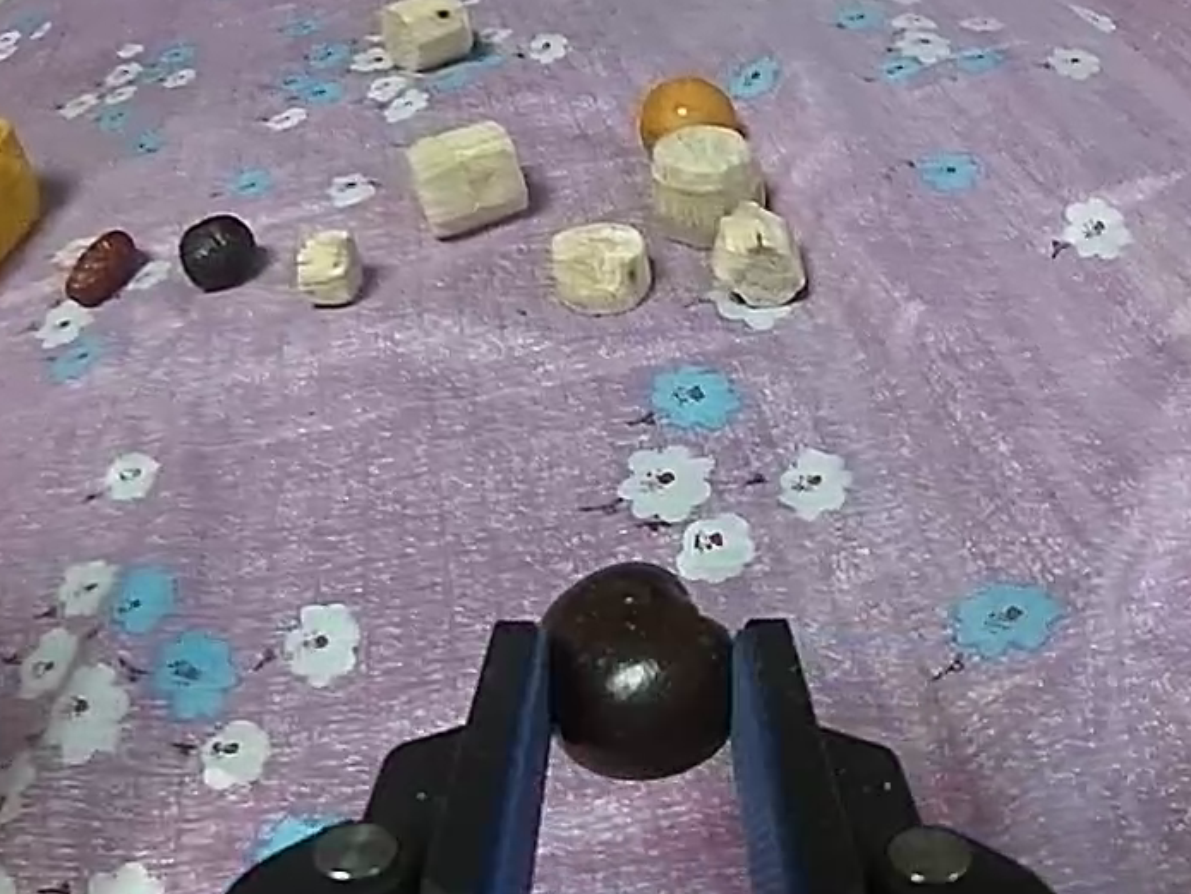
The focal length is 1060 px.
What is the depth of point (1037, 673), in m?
0.181
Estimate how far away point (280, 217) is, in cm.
34.8
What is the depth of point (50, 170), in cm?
41.5
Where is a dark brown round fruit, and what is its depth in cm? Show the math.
Position in the image: (639, 668)
Edges: (633, 563), (647, 781)
Size in the image = sqrt((647 - 633)^2 + (781 - 563)^2) = 218 px
Actual size ≈ 2.5 cm
Distance from the camera = focal length * actual size / size in the image = 1060 * 2.5 / 218 = 12.2 cm
